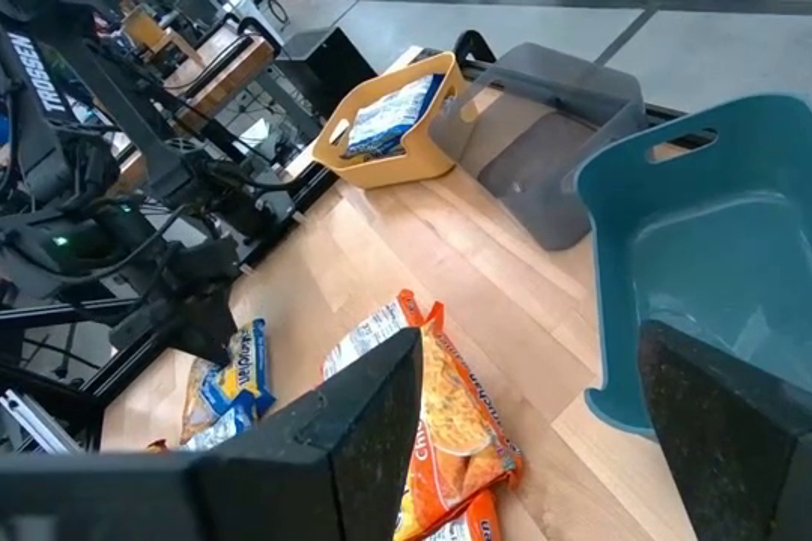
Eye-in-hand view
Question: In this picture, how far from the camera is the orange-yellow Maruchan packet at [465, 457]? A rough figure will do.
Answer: approx. 32 cm

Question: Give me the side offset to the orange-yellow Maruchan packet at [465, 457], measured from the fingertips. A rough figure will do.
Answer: left by 2 cm

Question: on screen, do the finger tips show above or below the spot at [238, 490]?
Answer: above

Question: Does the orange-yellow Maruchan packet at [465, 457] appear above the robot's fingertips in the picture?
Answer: no

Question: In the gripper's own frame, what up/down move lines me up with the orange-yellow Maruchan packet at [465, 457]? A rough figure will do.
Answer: down by 17 cm

